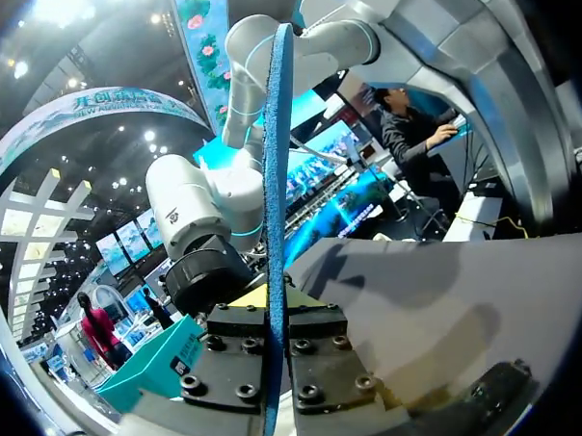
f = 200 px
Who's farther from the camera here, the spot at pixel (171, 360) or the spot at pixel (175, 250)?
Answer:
The spot at pixel (171, 360)
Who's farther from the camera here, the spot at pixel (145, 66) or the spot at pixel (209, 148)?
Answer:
The spot at pixel (145, 66)
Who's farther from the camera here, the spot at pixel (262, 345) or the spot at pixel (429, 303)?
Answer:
The spot at pixel (429, 303)
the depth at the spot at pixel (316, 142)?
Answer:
About 239.7 centimetres
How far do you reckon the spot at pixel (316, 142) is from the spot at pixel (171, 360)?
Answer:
About 249.5 centimetres
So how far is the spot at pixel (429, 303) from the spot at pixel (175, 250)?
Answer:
About 34.1 centimetres
